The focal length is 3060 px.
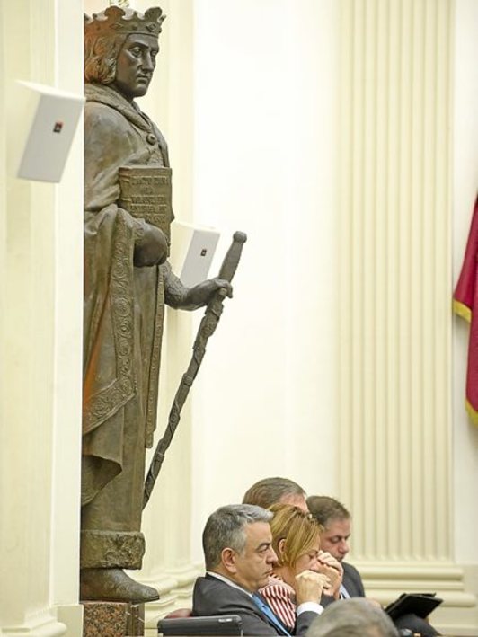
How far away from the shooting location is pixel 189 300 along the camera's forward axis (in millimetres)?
14103

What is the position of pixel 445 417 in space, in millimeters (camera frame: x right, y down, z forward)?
(1350, 647, 20034)

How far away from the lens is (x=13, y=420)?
10967 millimetres

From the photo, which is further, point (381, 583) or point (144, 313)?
point (381, 583)

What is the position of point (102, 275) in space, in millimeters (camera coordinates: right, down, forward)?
(-558, -177, 12538)

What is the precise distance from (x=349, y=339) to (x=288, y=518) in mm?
6926

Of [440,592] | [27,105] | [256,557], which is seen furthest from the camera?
[440,592]

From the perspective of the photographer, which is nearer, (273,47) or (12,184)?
(12,184)

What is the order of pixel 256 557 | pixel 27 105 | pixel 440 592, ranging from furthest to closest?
pixel 440 592, pixel 256 557, pixel 27 105

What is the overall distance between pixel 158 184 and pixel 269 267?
7.55 meters

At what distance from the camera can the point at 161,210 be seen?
1280cm

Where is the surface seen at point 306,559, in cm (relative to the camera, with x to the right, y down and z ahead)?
(29, 105, 1329)

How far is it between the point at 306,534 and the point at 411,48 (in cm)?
756

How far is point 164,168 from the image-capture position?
1263 cm

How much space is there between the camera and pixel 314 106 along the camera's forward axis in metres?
20.6

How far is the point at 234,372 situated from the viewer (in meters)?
19.8

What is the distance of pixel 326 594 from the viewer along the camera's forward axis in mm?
13659

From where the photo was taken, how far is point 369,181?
2038 cm

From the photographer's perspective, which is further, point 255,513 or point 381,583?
point 381,583

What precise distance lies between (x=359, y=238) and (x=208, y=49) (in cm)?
170

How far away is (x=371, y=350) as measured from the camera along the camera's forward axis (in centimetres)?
2025

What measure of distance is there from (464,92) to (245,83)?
1.46 metres

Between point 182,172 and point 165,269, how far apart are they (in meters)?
4.26
